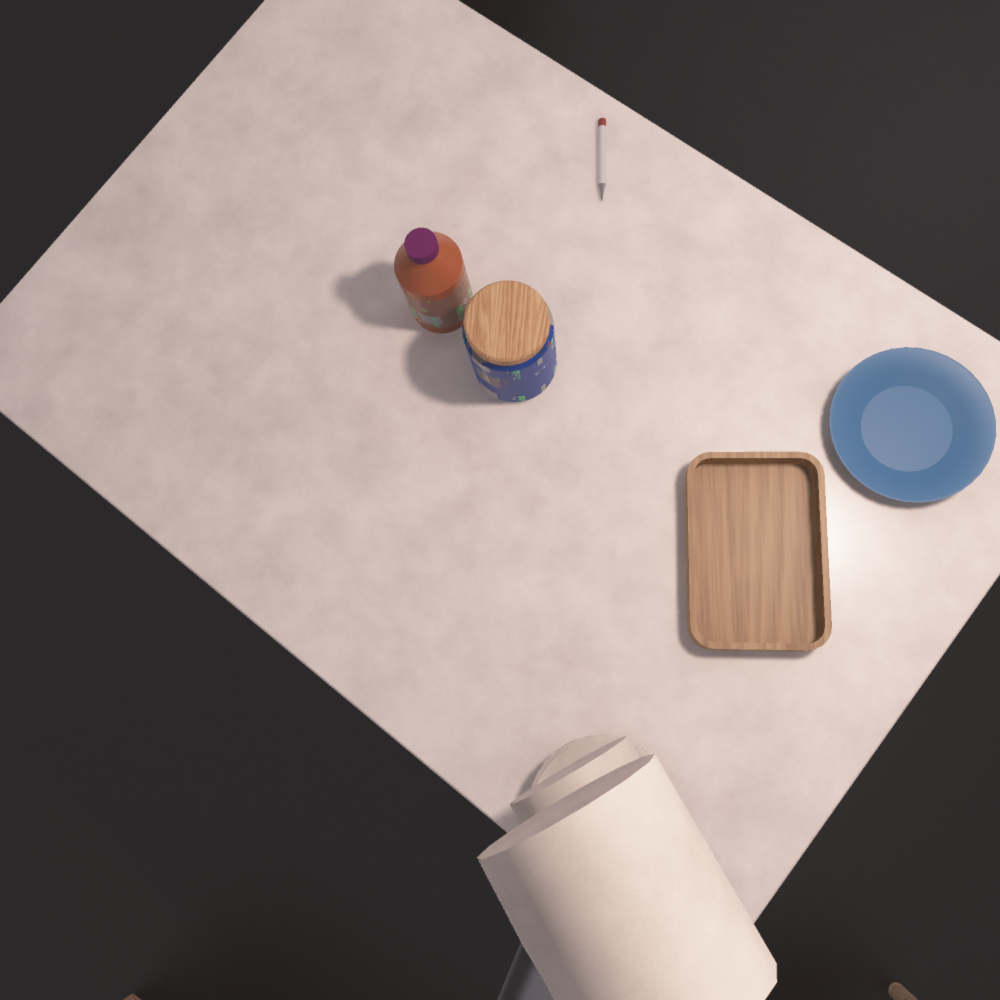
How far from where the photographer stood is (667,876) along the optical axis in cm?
43.4

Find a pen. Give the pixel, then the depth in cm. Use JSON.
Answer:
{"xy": [602, 155], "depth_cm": 100.8}

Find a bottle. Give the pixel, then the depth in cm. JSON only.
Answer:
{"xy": [433, 280], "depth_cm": 88.8}

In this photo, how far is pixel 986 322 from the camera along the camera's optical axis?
6.267 feet

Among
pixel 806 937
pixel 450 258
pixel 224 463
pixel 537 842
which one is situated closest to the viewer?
pixel 537 842

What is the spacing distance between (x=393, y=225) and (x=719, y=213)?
13.49 inches

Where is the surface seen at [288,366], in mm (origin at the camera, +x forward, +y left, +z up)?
(1001, 221, 140)

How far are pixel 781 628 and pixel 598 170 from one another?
506 mm

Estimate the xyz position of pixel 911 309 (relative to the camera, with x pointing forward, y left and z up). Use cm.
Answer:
(95.5, -41.0, 19.0)

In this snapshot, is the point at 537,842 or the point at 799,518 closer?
the point at 537,842

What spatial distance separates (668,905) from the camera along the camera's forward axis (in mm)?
429

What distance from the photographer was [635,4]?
2.119 meters

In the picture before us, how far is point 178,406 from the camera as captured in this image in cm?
100.3

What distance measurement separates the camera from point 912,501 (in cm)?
89.7

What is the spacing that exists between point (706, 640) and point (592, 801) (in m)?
0.470

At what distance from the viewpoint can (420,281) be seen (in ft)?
2.918

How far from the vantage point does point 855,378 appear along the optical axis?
928 mm

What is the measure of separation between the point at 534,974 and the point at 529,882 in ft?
0.186

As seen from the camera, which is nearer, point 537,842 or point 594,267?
point 537,842
